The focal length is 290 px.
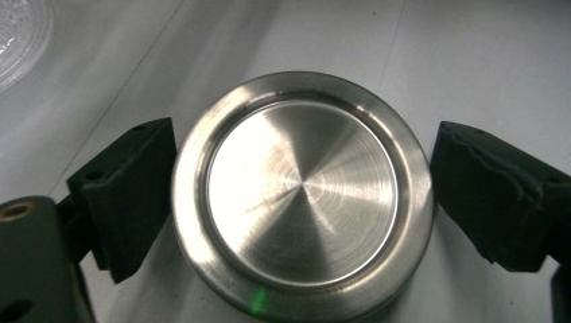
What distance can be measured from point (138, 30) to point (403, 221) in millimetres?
126

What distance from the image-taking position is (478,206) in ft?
0.238

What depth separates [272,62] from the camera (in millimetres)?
118

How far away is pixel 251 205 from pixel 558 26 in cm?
16.0

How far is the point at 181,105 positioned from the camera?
111 mm

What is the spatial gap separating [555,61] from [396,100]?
0.244ft

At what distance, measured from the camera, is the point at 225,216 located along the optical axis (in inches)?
3.02

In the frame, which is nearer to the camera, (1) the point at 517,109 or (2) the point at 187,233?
(2) the point at 187,233

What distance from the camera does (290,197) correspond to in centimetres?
7.8

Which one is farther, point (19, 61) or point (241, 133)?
point (19, 61)

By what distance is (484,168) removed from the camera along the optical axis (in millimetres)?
69

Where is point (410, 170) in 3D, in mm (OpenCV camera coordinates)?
(34, 2, 80)

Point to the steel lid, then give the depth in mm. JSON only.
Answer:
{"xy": [302, 193], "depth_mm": 79}

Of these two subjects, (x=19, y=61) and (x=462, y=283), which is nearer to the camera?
(x=462, y=283)

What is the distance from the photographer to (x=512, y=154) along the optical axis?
6.9 cm

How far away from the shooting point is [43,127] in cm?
10.6

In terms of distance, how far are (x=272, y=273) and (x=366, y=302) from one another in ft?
0.077

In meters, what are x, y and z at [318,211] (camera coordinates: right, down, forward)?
(0.009, 0.013, 0.077)
